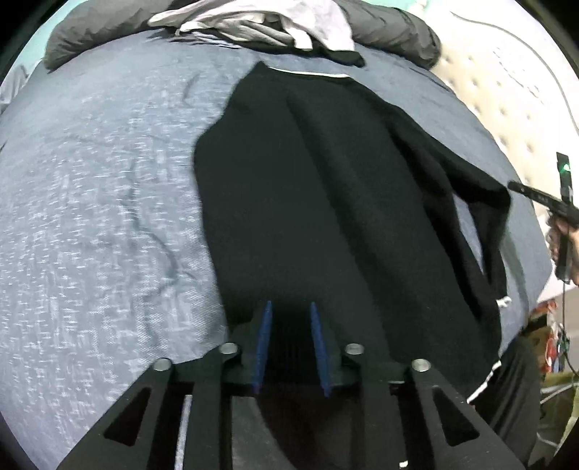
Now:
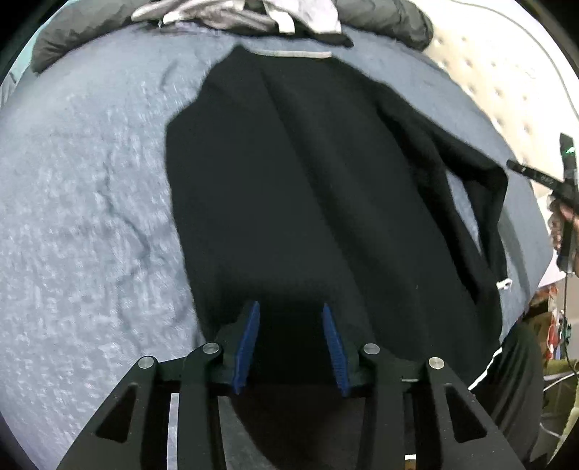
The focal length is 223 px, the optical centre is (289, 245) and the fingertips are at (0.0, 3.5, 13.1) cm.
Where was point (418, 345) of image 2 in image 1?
[427, 357]
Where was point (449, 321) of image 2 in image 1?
[453, 335]
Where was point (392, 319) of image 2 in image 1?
[404, 333]
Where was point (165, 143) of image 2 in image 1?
[192, 159]
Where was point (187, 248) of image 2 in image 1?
[218, 266]
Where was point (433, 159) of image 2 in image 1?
[440, 181]
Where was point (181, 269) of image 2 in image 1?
[212, 287]
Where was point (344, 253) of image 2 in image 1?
[359, 266]
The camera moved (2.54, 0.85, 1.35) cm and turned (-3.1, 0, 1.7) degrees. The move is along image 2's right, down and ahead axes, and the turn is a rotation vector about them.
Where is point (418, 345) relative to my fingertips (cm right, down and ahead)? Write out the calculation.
Same point in image 1: (427, 357)
Lens distortion: too large to triangulate
Estimated depth ≈ 16.6 cm
Right of the camera ≈ 11.9 cm
Down from the camera ≈ 9.3 cm
Offset = (right, down, depth) - fingertips = (11.9, 9.3, 16.6) - (0.0, 3.5, 13.1) = (11.9, 5.8, 3.5) cm
Between the fingers? no
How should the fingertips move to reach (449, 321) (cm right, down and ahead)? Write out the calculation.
Same point in image 1: (453, 335)
Lens distortion: too large to triangulate
Estimated depth ≈ 20.4 cm
Right of the camera ≈ 19.1 cm
Down from the camera ≈ 9.1 cm
Offset = (right, down, depth) - fingertips = (19.1, 9.1, 20.4) - (0.0, 3.5, 13.1) = (19.1, 5.6, 7.3) cm
Between the fingers? no
